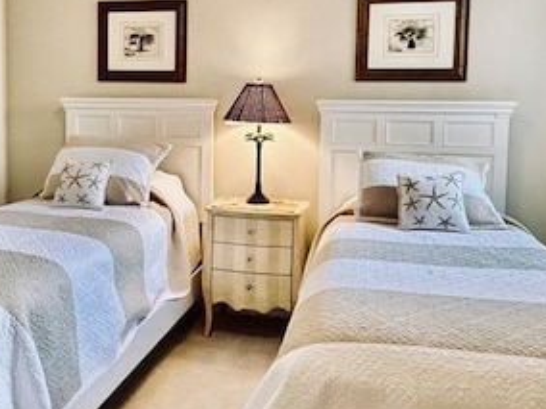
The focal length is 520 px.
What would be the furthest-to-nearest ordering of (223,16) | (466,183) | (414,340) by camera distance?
1. (223,16)
2. (466,183)
3. (414,340)

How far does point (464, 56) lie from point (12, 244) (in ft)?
8.20

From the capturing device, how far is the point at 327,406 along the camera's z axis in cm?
127

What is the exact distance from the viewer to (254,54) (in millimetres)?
3169

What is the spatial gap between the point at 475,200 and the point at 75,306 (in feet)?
6.12

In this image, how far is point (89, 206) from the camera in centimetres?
269

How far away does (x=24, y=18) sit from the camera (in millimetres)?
3404

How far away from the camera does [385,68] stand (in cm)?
304

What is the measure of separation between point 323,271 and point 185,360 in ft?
4.17

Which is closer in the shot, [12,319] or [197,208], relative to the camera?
[12,319]

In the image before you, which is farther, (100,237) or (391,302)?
(100,237)

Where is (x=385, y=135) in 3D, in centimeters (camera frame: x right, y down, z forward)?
(64, -42, 304)

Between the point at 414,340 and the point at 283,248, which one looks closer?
the point at 414,340

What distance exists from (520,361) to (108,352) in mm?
1384

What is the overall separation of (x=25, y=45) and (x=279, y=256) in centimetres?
229

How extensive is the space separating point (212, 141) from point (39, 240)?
4.79 ft

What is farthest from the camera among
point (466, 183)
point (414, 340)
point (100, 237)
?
point (466, 183)

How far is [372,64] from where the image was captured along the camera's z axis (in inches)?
120

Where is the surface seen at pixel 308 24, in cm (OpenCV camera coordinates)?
(21, -111, 308)

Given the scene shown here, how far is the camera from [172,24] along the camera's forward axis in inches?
127

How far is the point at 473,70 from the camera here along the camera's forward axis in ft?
9.72

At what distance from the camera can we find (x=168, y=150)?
318 cm

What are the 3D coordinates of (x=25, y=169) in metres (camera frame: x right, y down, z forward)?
(-1.75, -0.26, 3.61)
